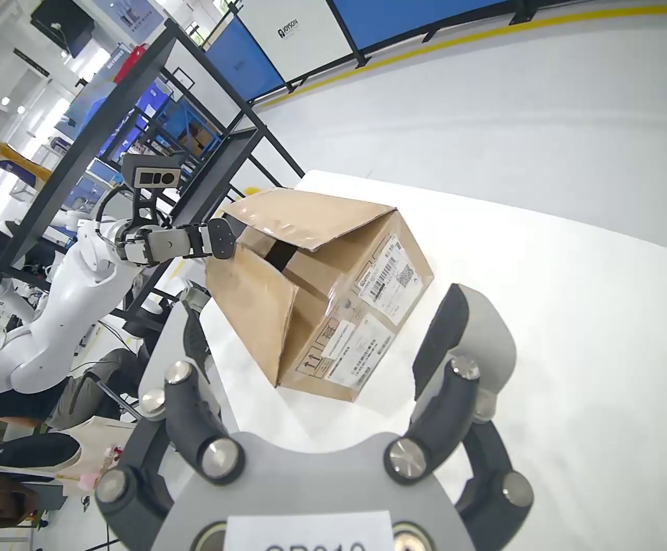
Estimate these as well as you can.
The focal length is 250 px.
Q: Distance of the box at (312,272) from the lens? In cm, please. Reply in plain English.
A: The distance from the camera to the box at (312,272) is 31.4 cm.
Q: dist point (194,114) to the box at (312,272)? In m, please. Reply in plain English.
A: From point (194,114) to the box at (312,272) it is 3.784 m.
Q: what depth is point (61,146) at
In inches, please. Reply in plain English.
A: Point (61,146) lies at roughly 25.4 in from the camera.
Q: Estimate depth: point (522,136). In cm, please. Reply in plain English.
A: In this image, the depth of point (522,136) is roughly 109.5 cm.
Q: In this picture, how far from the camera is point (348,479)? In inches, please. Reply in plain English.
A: The depth of point (348,479) is 2.1 in.
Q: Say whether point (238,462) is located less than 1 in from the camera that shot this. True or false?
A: false
